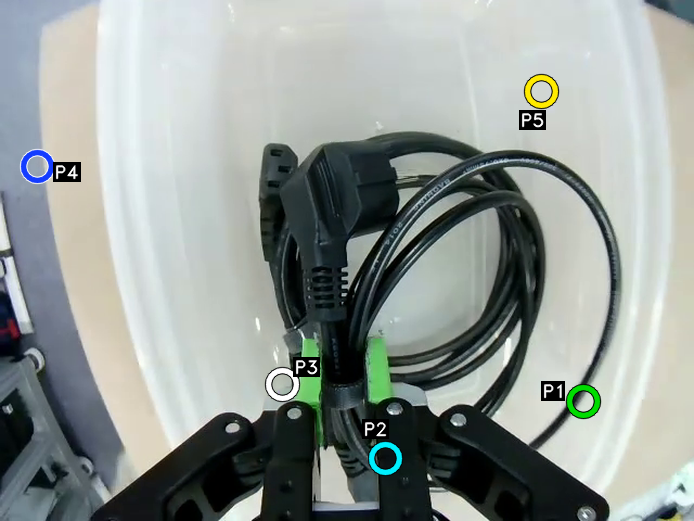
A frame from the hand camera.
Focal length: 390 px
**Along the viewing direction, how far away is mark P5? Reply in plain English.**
About 20.5cm from the camera.

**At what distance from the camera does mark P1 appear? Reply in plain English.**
I'd estimate 29.7cm.

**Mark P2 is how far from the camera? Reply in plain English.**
8.8cm.

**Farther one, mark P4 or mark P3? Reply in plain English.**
It's mark P4.

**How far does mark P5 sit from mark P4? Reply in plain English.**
I get 136.3cm.

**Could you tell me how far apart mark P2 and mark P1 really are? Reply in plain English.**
Best guess: 30.4cm.

